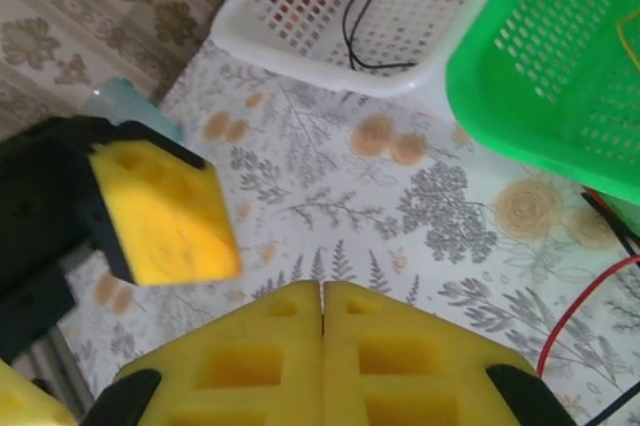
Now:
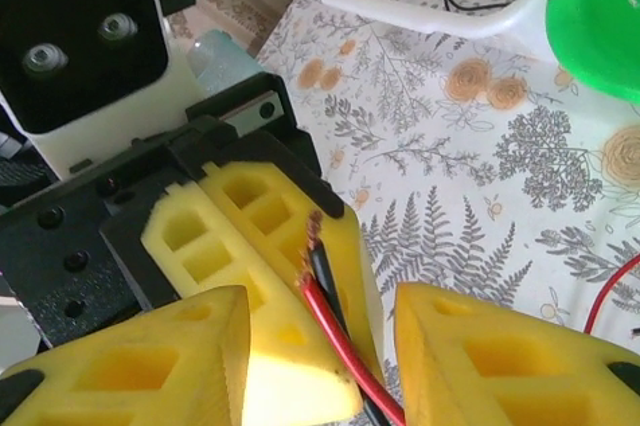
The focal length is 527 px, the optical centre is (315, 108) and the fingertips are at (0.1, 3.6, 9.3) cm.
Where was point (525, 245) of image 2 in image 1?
[428, 297]
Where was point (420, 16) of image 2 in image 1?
[326, 74]
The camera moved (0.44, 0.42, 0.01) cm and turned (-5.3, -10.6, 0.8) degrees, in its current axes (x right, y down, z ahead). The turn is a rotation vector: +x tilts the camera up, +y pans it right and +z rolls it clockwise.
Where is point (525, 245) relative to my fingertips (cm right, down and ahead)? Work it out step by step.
In image 1: (428, 297)
Lens distortion: small
Without the rotation = (428, 297) rotated by (5.3, 10.6, -0.8) degrees = (533, 251)
Disparity in x = 533 - 525 = 8 px, too small to triangulate
Estimated depth: about 32.4 cm
Right of the camera = (x - centre x) * depth / focal length = (525 - 315) * 32.4 / 527 = 12.9 cm
Down from the camera = (y - centre y) * depth / focal length = (245 - 108) * 32.4 / 527 = 8.4 cm
From the fingertips = (right, down, depth) - fingertips = (12.9, 8.4, 32.4) - (0.1, 3.6, 9.3) = (12.8, 4.8, 23.1) cm
Between the fingers? no
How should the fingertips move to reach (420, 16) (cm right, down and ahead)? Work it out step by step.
In image 1: (326, 74)
Lens distortion: small
Without the rotation = (326, 74) rotated by (5.3, 10.6, -0.8) degrees = (425, 22)
Disparity in y = 22 - 16 = 6 px, too small to triangulate
Estimated depth: about 33.0 cm
Right of the camera = (x - centre x) * depth / focal length = (420 - 315) * 33.0 / 527 = 6.6 cm
Down from the camera = (y - centre y) * depth / focal length = (16 - 108) * 33.0 / 527 = -5.8 cm
From the fingertips = (right, down, depth) - fingertips = (6.6, -5.8, 33.0) - (0.1, 3.6, 9.3) = (6.5, -9.4, 23.7) cm
Between the fingers? no
